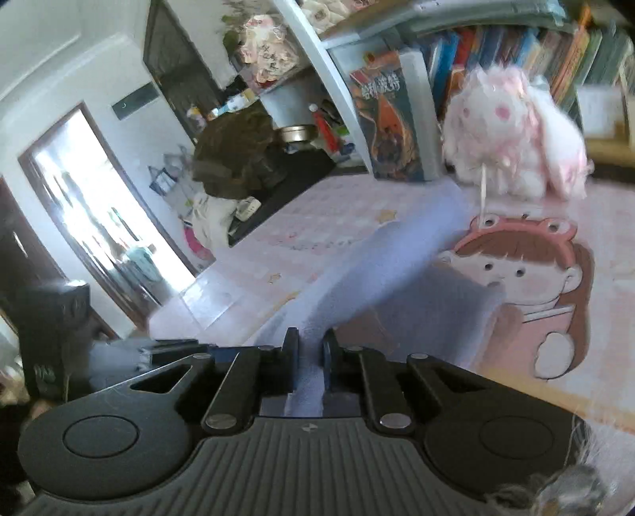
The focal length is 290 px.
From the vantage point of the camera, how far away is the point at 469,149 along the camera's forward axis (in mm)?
313

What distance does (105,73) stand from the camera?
1.63 metres

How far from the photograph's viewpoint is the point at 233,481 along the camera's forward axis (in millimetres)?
39

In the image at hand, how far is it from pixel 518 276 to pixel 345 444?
213 mm

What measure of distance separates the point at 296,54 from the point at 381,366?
60.3 cm

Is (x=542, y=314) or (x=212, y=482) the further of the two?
(x=542, y=314)

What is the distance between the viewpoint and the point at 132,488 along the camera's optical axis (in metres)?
0.03

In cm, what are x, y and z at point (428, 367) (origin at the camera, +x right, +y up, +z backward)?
(3.6, -3.1, -7.9)

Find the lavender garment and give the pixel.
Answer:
(397,278)

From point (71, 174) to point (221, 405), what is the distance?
2626mm

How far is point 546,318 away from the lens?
0.15 metres

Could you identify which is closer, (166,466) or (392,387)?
(166,466)

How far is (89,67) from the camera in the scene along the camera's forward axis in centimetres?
154.3

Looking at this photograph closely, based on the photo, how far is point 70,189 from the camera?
176.9 centimetres

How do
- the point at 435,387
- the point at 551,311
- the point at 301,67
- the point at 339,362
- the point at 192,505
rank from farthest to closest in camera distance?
the point at 301,67, the point at 551,311, the point at 339,362, the point at 435,387, the point at 192,505

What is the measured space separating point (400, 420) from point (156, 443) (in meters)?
0.05

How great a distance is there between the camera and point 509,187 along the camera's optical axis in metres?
0.25

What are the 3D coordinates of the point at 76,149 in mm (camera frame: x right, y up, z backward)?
(-1852, 927, -1718)
